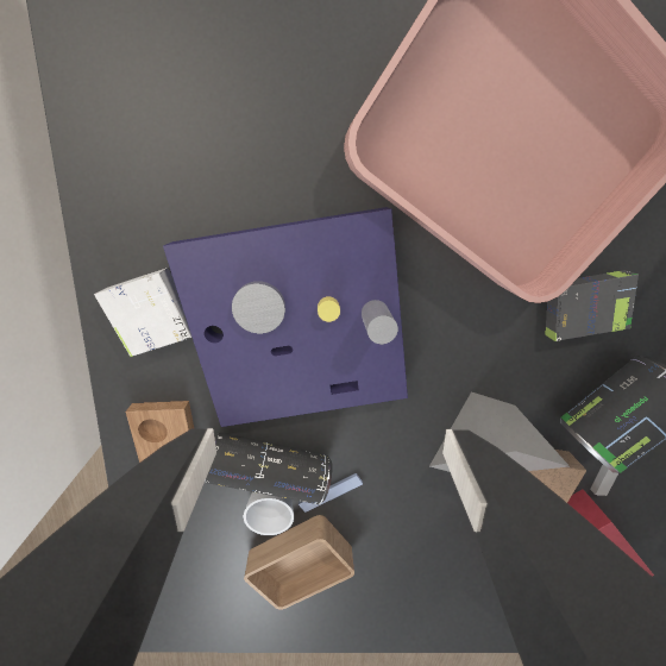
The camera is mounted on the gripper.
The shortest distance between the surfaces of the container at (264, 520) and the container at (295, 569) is 1.0 inches.
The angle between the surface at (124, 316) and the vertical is 90 degrees.
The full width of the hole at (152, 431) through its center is 1.2 inches.
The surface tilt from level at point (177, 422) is 0 degrees.
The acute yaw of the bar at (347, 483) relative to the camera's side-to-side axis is 31 degrees.
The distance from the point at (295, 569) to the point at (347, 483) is 6.5 inches.
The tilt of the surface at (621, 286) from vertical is 90 degrees.
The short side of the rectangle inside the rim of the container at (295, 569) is 2.9 inches.
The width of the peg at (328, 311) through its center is 0.8 inches.
